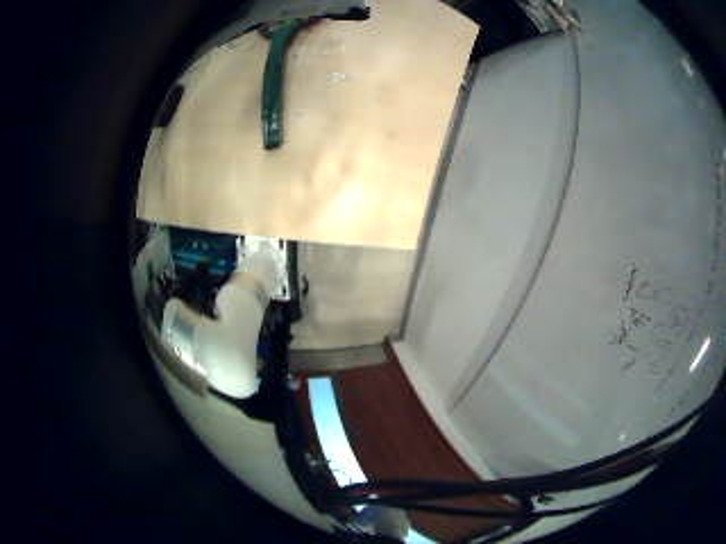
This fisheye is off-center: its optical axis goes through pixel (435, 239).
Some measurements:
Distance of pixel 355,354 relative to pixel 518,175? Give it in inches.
About 73.5 inches.
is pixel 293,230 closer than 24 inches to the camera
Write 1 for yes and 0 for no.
1
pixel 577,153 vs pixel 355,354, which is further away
Pixel 355,354.
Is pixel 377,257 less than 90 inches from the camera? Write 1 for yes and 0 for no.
1
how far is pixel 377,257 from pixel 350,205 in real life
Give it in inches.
About 36.9 inches.
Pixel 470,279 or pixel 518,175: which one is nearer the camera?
Pixel 518,175.
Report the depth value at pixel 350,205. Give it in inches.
About 13.2 inches.
